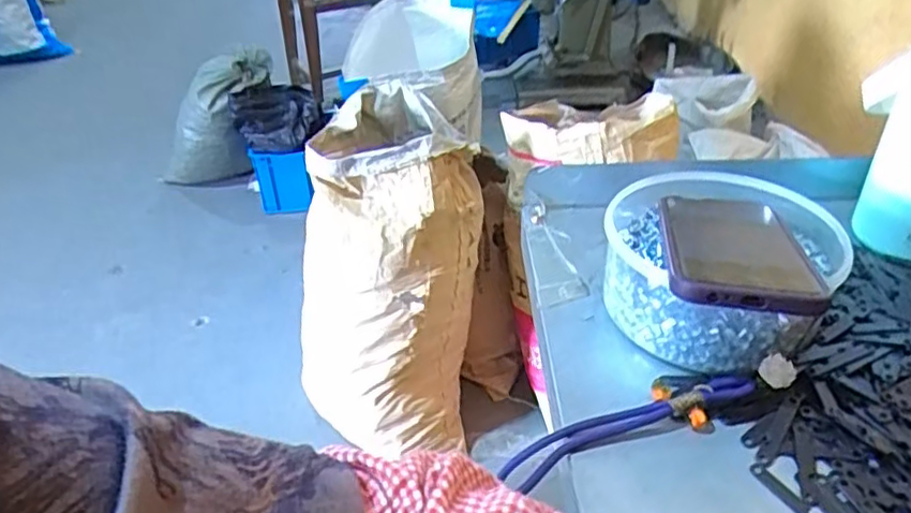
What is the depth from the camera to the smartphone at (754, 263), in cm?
43.4
